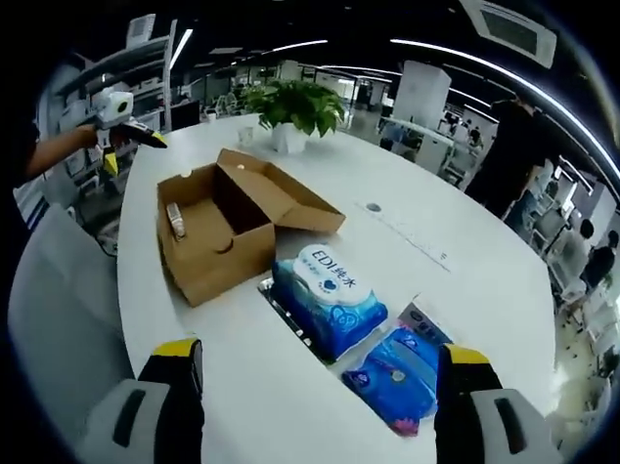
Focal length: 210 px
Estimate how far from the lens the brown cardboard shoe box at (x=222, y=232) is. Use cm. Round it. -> 38 centimeters
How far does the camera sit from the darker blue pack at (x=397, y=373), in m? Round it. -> 0.17 meters
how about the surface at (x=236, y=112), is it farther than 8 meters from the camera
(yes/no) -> no
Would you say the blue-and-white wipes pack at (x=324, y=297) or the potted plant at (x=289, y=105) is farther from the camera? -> the potted plant
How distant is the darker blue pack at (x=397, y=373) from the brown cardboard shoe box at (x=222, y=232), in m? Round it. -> 0.37 meters
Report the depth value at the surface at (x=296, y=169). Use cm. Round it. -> 65 centimeters
